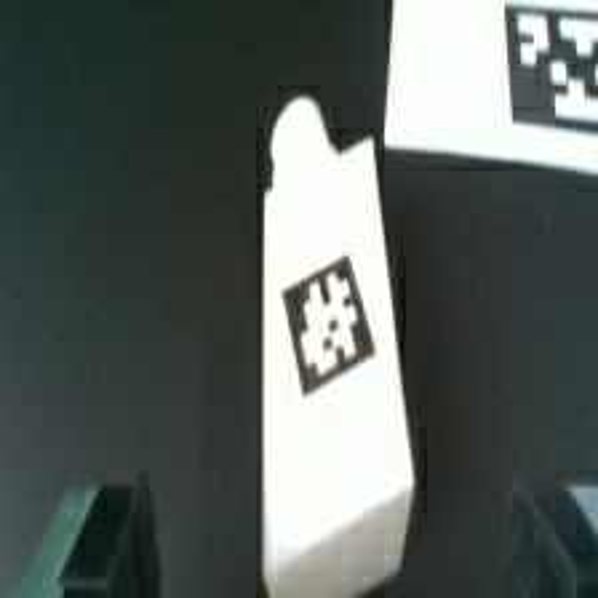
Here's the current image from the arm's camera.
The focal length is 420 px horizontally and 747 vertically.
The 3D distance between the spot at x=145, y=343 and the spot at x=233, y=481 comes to 0.048 m.
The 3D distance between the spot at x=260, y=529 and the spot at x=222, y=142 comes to 0.101 m.
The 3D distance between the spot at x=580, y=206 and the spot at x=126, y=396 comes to 0.173 m.
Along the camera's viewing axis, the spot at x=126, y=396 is 0.150 m out.
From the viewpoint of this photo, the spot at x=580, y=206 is 0.161 m away.
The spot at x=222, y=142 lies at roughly 0.189 m from the camera.
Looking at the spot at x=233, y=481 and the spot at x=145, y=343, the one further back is the spot at x=145, y=343.
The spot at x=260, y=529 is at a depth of 0.130 m.
